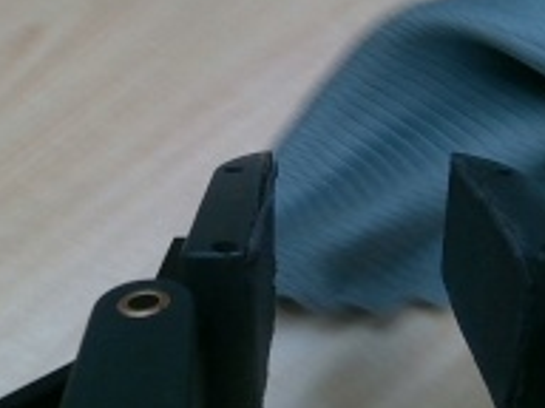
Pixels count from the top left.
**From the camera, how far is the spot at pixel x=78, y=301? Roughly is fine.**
It's about 0.15m away.

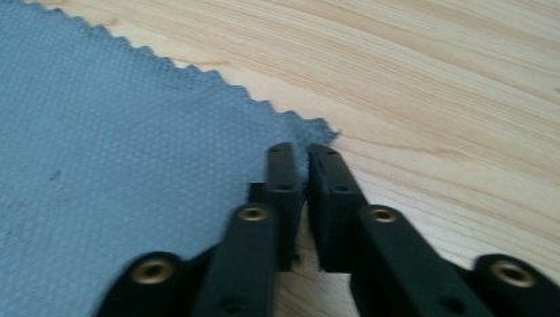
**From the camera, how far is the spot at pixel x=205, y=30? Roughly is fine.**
It's about 0.15m away.

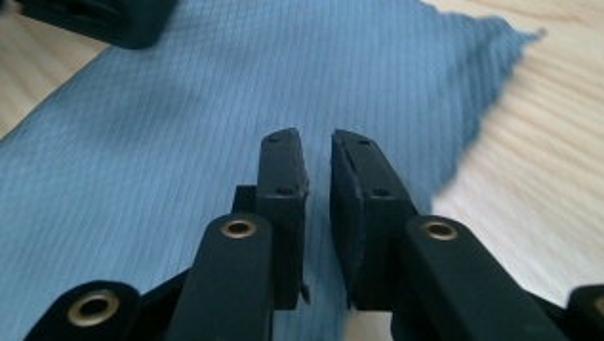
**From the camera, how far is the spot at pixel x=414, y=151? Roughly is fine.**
It's about 0.13m away.

